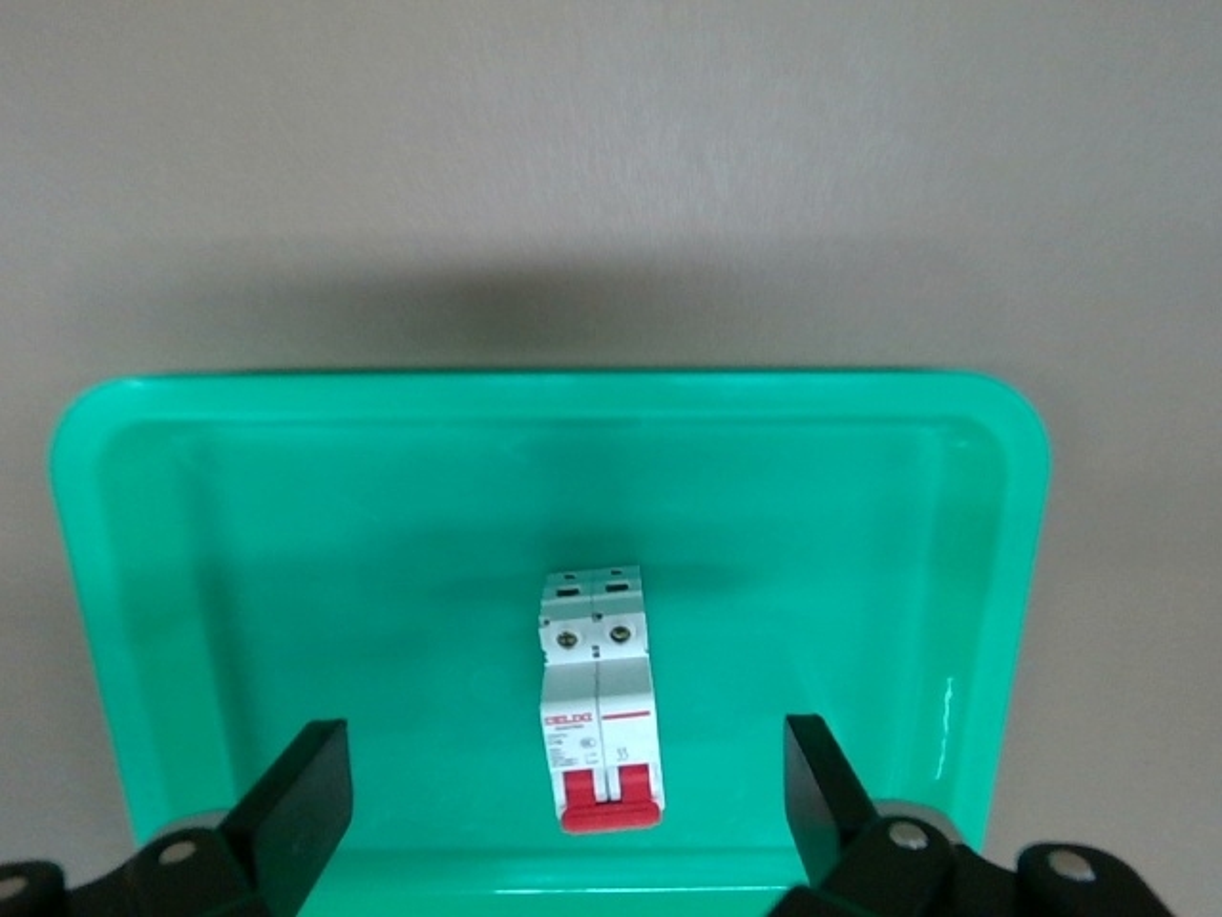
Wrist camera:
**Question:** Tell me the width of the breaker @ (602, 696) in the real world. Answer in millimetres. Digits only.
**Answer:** 35

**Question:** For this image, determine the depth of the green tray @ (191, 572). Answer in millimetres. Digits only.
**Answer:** 282

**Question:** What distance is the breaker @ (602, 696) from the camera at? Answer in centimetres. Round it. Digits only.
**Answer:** 23

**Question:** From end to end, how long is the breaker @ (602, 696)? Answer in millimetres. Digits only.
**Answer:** 89

